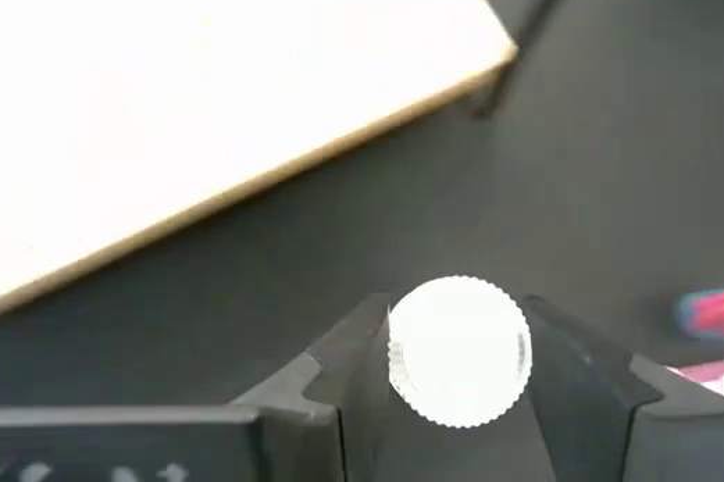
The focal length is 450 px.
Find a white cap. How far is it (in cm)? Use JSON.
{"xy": [459, 328], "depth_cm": 9.9}
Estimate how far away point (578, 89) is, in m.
0.235
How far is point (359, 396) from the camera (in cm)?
7.0
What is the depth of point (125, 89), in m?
0.167
